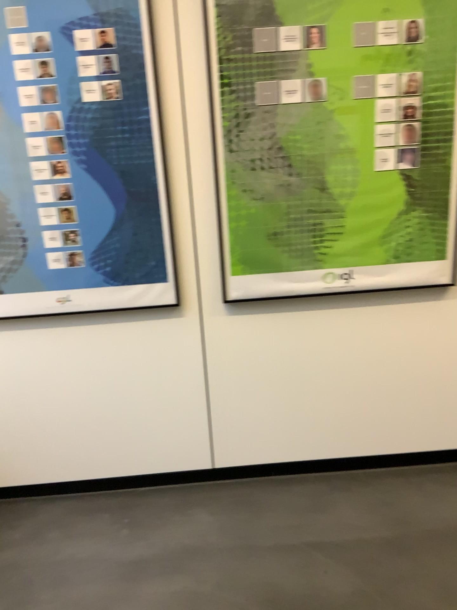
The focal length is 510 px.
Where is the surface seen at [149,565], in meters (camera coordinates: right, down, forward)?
(-0.28, 0.96, 1.83)

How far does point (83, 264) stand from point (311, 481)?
4.39ft

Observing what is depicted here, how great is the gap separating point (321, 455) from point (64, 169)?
62.7 inches

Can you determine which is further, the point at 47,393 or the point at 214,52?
the point at 47,393

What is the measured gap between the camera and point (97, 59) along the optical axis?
173 centimetres

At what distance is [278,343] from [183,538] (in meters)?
0.84

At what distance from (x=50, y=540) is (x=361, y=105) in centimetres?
201

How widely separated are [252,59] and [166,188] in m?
0.53

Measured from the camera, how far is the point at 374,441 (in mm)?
2242

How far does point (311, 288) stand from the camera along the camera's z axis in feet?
6.56

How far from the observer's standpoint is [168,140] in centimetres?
182

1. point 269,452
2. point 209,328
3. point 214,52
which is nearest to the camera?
point 214,52

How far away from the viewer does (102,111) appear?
1776 millimetres

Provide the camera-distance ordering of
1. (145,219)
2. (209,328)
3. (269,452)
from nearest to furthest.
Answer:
1. (145,219)
2. (209,328)
3. (269,452)

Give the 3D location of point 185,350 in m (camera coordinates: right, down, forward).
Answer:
(-0.17, 0.21, 2.08)

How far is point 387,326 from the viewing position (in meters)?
2.08

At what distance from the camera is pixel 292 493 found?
2170 millimetres

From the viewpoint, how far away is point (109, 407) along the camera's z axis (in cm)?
214

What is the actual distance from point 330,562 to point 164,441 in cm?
82

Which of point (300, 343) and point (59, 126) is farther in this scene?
point (300, 343)

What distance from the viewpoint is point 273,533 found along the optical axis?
1939 mm

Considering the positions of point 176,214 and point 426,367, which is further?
point 426,367

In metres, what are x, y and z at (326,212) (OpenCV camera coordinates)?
(0.37, -0.32, 1.91)
